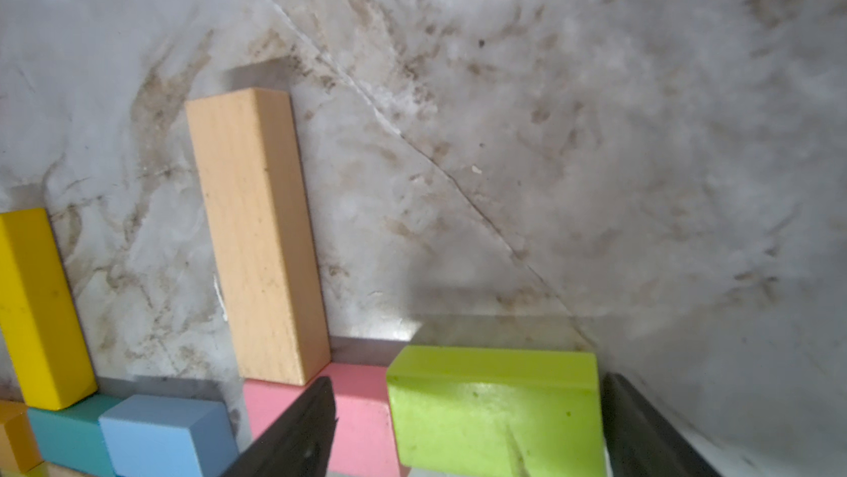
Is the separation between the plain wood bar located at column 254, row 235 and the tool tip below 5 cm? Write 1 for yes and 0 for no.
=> 0
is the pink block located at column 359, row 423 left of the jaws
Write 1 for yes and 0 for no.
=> 1
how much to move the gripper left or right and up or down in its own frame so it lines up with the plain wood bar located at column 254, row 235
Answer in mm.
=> You'd move 69 mm left and 30 mm up.
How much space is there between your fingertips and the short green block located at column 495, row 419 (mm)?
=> I'd put it at 8 mm.
